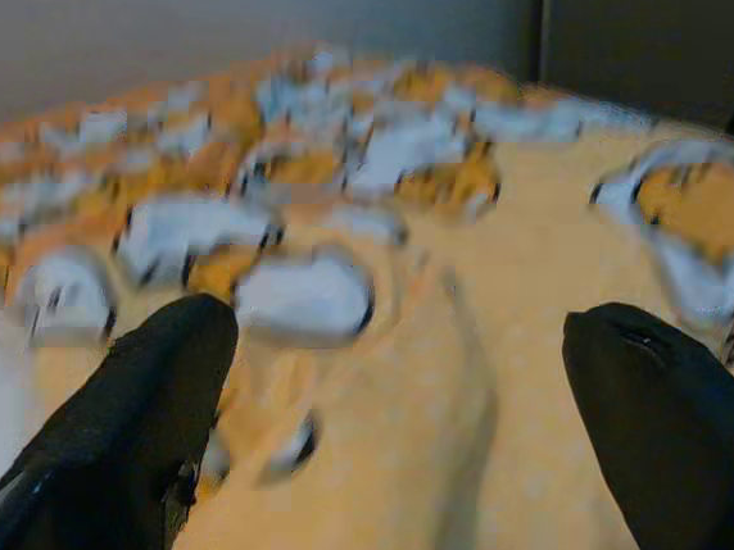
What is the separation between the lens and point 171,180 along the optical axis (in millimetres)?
705

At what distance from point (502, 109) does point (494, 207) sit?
262mm

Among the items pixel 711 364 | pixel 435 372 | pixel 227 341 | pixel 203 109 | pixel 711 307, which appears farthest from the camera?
pixel 203 109

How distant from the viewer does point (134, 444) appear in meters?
0.061

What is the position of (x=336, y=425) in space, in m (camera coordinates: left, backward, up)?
(0.016, -0.271, -0.079)

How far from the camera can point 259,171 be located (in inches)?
26.25

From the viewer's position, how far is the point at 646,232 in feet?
1.381

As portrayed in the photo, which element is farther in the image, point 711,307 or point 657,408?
point 711,307

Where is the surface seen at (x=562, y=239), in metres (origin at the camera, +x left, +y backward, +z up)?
(-0.161, -0.433, 0.029)

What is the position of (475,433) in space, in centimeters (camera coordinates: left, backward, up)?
(-6.1, -29.2, -8.9)

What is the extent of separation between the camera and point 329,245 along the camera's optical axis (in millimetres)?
440

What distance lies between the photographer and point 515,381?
1.070ft

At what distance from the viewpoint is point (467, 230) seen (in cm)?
46.7

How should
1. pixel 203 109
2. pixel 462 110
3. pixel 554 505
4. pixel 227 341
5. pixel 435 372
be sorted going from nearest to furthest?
1. pixel 227 341
2. pixel 554 505
3. pixel 435 372
4. pixel 462 110
5. pixel 203 109

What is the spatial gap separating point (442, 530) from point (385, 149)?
0.486 metres

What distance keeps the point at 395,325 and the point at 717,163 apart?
1.209 ft

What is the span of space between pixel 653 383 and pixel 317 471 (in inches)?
7.95

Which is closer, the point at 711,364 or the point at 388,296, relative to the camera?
the point at 711,364

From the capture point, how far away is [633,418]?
3.12 inches

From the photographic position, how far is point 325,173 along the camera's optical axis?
62.8 cm

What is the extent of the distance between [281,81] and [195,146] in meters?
0.248

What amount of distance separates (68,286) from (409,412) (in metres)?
0.270

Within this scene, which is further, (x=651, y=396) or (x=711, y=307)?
(x=711, y=307)
